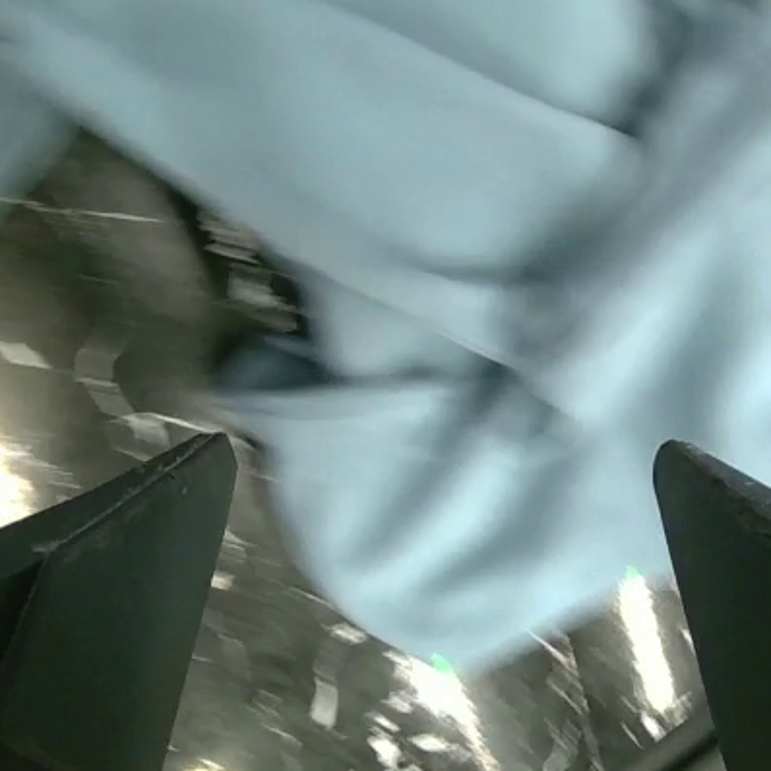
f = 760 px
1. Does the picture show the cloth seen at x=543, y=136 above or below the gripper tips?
In the picture, the cloth seen at x=543, y=136 is above the gripper tips.
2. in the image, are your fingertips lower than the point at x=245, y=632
No.
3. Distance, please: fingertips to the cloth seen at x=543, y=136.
From the fingertips, the distance to the cloth seen at x=543, y=136 comes to 10.3 centimetres.
